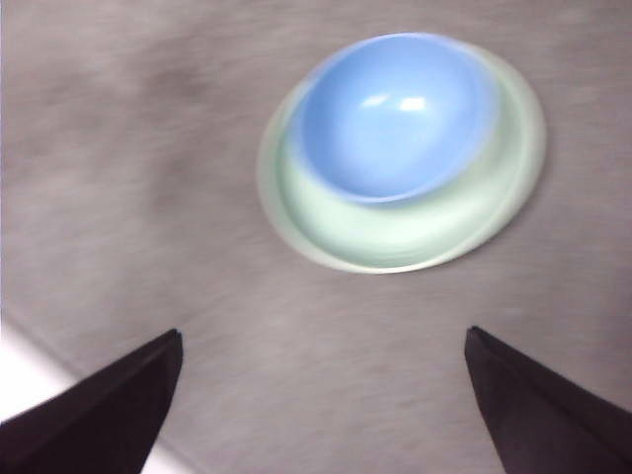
the 3d offset from hand to the blue bowl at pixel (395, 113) in hand frame
No need to be exact.
Right by 6 centimetres / up by 3 centimetres / forward by 28 centimetres
Please estimate the fingertips' distance from the green plate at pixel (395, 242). No need to be exact.
21 centimetres
